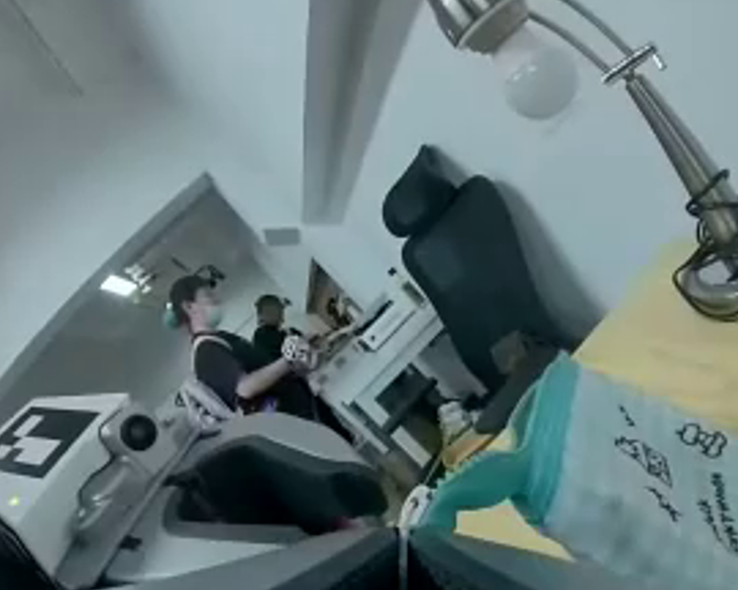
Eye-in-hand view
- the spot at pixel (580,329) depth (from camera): 1.091 metres
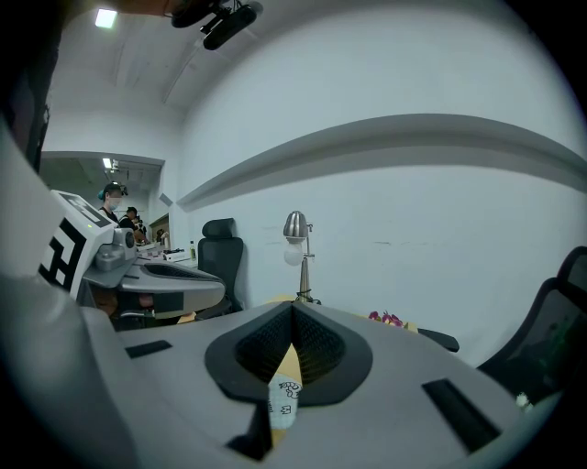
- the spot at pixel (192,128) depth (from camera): 1.366 metres
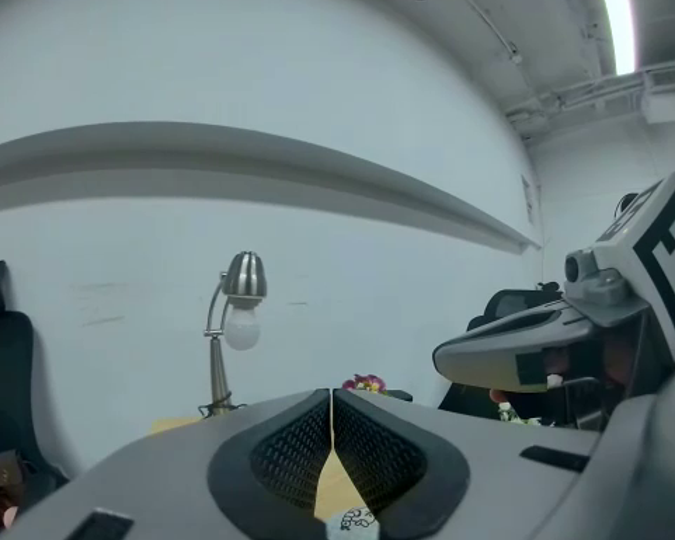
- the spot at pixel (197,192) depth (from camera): 0.574 metres
